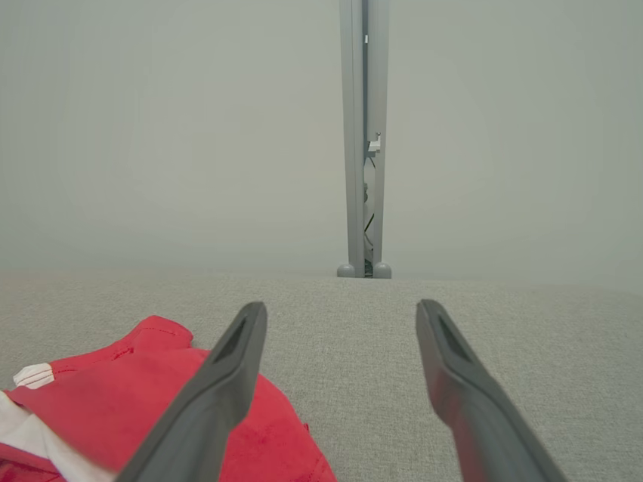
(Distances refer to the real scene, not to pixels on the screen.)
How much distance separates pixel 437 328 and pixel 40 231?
0.998 metres

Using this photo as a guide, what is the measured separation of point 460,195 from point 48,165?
32.29 inches

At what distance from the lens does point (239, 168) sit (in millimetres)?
741

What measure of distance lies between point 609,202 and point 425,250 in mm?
340

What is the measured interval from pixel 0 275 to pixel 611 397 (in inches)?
30.75

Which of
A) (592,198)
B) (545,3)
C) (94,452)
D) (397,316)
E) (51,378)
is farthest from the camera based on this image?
(592,198)

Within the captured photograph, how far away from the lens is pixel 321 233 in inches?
30.26

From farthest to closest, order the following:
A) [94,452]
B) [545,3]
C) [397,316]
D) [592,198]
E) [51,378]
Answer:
[592,198]
[545,3]
[397,316]
[51,378]
[94,452]

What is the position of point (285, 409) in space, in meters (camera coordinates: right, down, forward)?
(-0.023, 0.108, 0.231)

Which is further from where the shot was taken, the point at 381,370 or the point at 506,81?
the point at 506,81

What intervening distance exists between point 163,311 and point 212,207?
391 mm

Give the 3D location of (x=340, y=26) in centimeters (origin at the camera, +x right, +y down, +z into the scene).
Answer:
(3.1, -34.5, 63.4)

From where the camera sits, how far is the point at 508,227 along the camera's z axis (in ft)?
2.333

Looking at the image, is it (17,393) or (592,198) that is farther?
(592,198)

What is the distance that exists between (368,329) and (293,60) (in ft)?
1.633

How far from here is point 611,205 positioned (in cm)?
66.4

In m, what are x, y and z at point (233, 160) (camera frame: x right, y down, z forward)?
(-0.167, -0.152, 0.737)

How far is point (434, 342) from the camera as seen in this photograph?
88 mm

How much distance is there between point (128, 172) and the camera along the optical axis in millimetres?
772

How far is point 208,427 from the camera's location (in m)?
0.070

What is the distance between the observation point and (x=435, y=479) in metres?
0.222

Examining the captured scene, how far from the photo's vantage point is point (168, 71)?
69.4cm

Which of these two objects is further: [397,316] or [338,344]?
[397,316]
